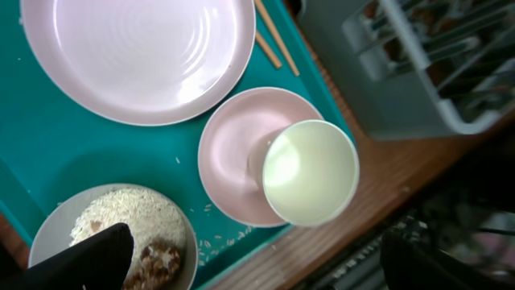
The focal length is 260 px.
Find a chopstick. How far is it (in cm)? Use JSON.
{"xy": [286, 52], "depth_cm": 26.8}
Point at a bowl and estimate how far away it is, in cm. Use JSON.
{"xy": [52, 238], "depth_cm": 20.1}
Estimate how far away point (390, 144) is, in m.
0.301
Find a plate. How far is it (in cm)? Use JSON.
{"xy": [146, 59], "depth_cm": 24.0}
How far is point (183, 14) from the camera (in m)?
0.244
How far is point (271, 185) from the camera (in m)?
0.258
